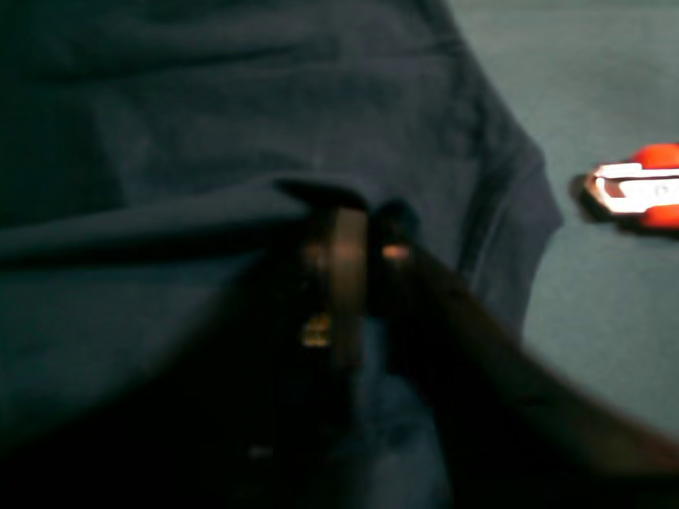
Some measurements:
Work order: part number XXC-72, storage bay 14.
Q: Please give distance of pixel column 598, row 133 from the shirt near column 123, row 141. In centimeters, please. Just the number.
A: 19.2
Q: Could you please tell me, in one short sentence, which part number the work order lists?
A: The work order lists part number XXC-72.
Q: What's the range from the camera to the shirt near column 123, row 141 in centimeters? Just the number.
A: 15.6
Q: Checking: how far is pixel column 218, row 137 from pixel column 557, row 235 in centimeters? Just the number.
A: 13.7
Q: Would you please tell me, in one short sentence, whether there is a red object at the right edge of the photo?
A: Yes, there is a red object at the right edge.
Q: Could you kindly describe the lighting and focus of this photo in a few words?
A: Dim, with a blurry foreground
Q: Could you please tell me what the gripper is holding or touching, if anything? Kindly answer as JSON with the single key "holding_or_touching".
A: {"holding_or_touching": "dark blue fabric"}
